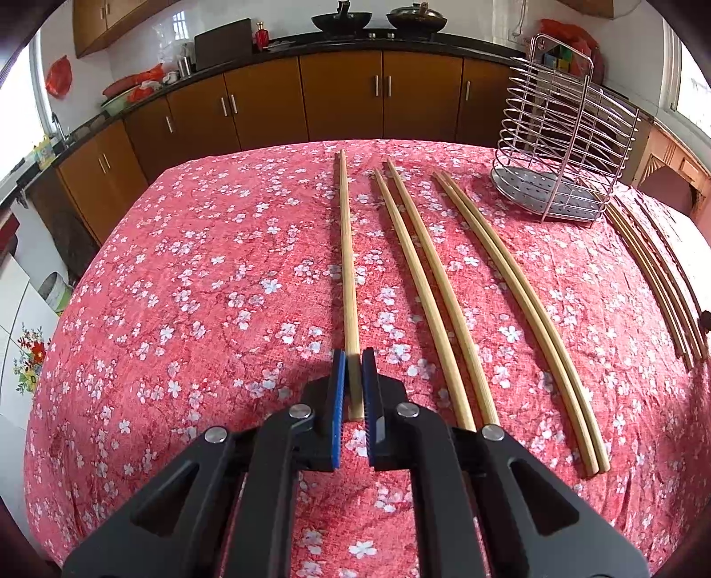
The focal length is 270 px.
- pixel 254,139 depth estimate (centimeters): 122.2
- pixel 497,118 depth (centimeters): 108.1
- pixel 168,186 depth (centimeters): 26.4
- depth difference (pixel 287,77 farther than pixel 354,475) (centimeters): 87.1
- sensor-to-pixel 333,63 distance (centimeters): 92.3
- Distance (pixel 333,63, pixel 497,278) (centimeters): 127.8
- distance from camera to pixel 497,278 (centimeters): 16.0
